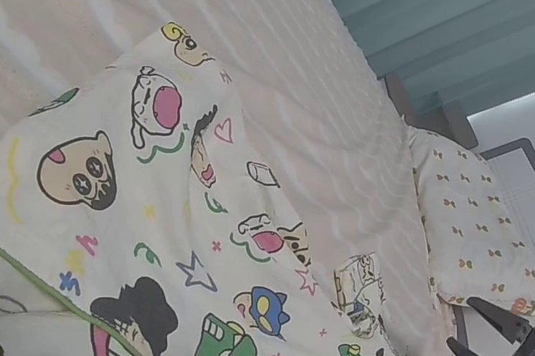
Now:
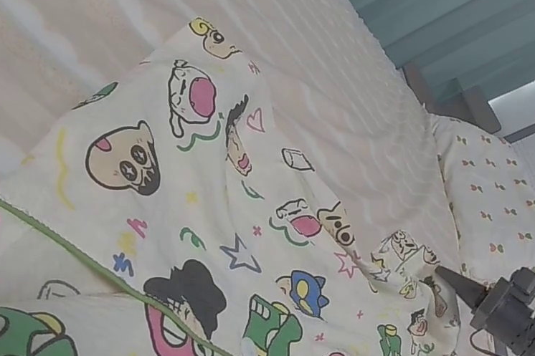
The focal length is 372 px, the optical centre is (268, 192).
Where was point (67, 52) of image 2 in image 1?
[28, 54]
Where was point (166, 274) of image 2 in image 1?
[115, 293]
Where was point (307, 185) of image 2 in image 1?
[270, 202]
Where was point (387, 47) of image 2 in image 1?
[370, 57]
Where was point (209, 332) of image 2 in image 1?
[157, 353]
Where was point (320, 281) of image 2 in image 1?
[282, 297]
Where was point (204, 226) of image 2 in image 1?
[160, 241]
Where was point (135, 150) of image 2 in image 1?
[91, 162]
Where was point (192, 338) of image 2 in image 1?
out of view
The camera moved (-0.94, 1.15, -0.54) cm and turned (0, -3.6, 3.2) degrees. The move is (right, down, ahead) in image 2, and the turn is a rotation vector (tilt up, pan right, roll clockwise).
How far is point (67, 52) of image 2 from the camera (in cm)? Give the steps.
Match in image 1: (28, 54)
Lens distortion: too large to triangulate
Depth: about 19.2 cm
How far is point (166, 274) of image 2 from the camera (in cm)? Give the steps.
Match in image 1: (115, 293)
Lens distortion: too large to triangulate
Depth: about 17.6 cm
